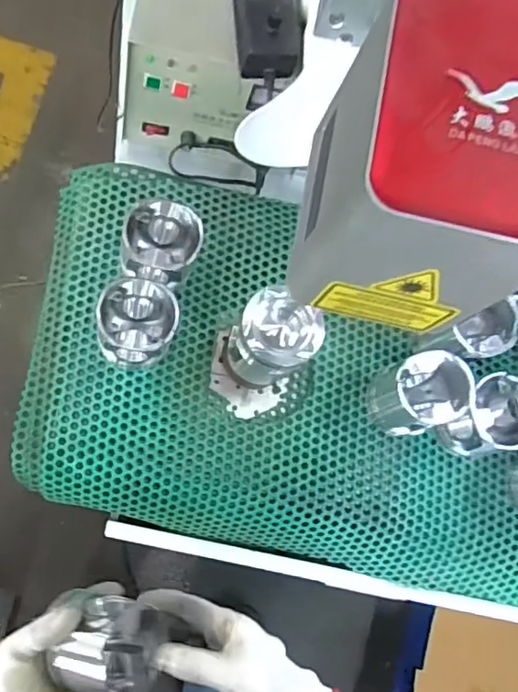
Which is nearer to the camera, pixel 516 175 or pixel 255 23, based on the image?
pixel 516 175

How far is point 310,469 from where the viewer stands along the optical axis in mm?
622

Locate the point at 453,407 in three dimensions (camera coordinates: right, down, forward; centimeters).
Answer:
(19.0, 7.2, 62.5)

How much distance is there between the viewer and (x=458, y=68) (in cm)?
28.6

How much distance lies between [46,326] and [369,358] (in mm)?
364

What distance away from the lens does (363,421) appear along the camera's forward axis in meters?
0.655

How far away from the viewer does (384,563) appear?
25.56 inches

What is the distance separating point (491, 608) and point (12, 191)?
1.397 m

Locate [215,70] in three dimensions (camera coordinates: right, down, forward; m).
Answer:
(-0.053, -0.262, 0.618)

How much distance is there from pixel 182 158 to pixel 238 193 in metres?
0.084

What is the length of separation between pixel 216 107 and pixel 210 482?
0.396 m

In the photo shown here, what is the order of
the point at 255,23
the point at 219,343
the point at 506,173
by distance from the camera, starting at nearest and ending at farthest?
the point at 506,173, the point at 255,23, the point at 219,343

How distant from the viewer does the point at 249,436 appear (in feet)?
2.012

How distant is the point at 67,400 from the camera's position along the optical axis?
0.569 metres

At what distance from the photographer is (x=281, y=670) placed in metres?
0.400

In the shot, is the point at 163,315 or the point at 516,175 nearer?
the point at 516,175

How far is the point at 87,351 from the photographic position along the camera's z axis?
0.592m

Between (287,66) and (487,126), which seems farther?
(287,66)

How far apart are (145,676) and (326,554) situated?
297 millimetres

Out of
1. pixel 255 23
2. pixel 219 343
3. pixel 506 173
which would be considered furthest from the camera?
pixel 219 343

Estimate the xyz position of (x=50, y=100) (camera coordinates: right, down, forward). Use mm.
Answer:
(-789, -881, 2159)

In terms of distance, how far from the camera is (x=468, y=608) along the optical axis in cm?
66.5

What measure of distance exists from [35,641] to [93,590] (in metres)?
0.075
